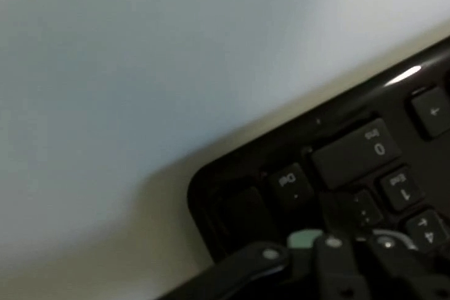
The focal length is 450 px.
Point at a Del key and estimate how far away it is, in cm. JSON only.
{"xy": [288, 184], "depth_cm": 17.5}
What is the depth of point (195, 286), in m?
0.107
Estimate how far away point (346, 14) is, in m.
0.195
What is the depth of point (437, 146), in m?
0.180
